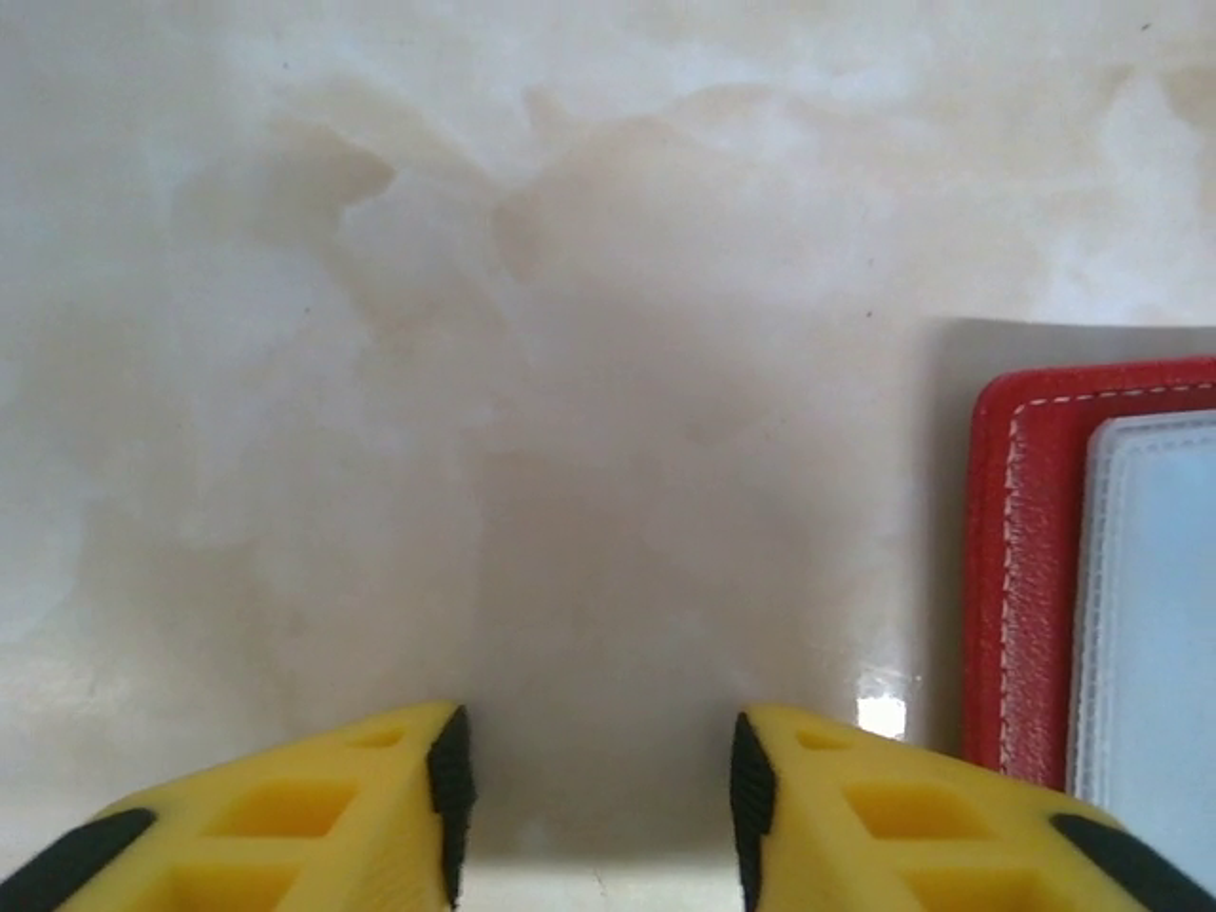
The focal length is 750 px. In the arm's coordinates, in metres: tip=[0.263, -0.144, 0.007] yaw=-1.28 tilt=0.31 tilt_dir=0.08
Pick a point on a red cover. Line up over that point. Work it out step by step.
Red cover: pixel (1036, 418)
Where the gripper would land: (601, 735)
Error right in the image: about 0.047 m
Error up in the image: about 0.040 m
Image right, in the arm's axes = (cos(yaw), sin(yaw)) = (cos(-1.28), sin(-1.28)) = (0.287, -0.958)
Image up, in the arm's axes = (-sin(yaw), cos(yaw)) = (0.958, 0.287)
Move = error right * image right + error up * image up = 0.047 * (0.287, -0.958) + 0.040 * (0.958, 0.287) = (0.052, -0.034) m
New position = tip + move = (0.263, -0.144) + (0.052, -0.034) = (0.315, -0.178) m
Length of the move = sqrt(0.052^2 + (-0.034)^2) = 0.062 m
Lined up before moving (within 0.02 m)? 0.062 >= 0.02, so no
